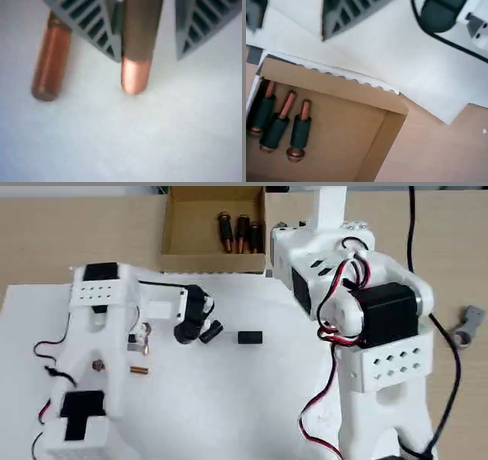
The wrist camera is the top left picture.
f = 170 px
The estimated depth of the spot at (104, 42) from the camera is 8.9 cm.
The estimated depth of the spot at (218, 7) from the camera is 7.2 cm.
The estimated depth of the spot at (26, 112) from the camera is 15.7 cm.
